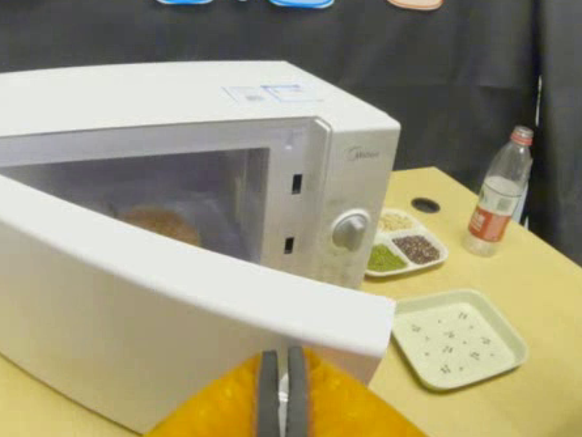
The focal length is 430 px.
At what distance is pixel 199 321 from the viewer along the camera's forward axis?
16.1 centimetres

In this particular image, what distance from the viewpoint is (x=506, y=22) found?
0.860 m

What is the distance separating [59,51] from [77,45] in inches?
1.31

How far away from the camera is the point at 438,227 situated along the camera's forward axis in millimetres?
719

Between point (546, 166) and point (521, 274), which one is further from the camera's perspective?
point (546, 166)

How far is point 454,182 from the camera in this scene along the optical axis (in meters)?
0.882

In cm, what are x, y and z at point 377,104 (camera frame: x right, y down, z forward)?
(19.4, -28.4, 87.9)

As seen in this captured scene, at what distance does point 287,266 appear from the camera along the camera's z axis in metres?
0.490

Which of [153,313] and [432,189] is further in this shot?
[432,189]

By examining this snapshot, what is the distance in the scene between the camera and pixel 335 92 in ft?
1.491

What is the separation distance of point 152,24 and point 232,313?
63.6 centimetres

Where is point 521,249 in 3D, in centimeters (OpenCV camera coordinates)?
(41.2, 7.5, 67.1)

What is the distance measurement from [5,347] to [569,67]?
46.95 inches

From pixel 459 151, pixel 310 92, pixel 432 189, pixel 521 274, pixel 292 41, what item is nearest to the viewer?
pixel 310 92

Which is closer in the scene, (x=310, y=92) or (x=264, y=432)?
(x=264, y=432)

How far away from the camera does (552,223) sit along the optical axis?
91.3cm

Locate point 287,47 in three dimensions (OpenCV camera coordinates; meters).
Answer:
(-0.006, -0.365, 0.729)

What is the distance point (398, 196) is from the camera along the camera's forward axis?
2.629ft

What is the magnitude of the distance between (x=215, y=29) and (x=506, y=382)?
2.477ft

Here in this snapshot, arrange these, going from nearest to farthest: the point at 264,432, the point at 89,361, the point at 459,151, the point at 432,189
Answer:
the point at 264,432 < the point at 89,361 < the point at 432,189 < the point at 459,151

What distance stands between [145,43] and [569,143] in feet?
3.163

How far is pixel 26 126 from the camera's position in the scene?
0.942 ft

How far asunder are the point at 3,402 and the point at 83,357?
224mm
